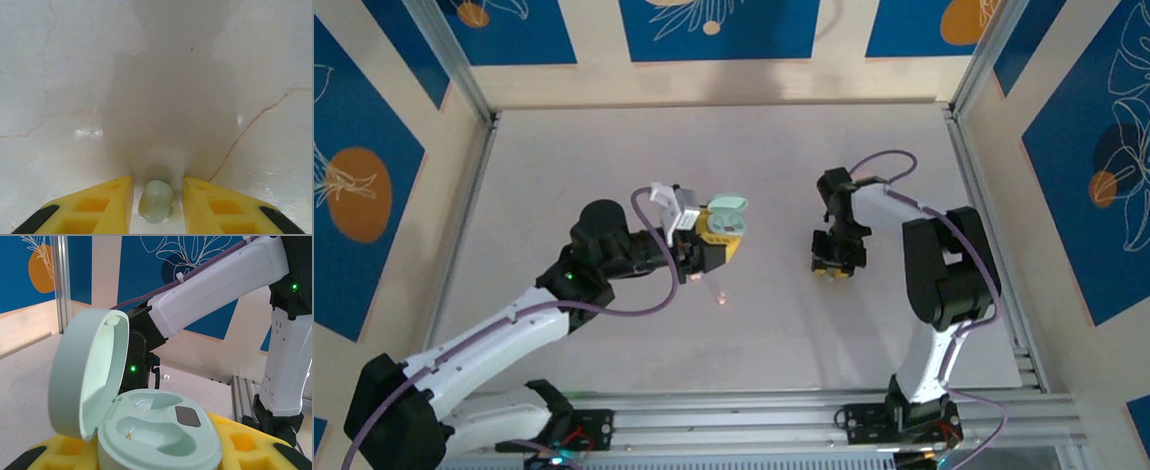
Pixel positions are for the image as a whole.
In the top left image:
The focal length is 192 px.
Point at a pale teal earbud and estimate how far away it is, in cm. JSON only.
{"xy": [156, 200], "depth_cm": 8.3}
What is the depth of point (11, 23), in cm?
6.2
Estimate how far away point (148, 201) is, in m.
0.083
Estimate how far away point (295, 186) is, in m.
0.087
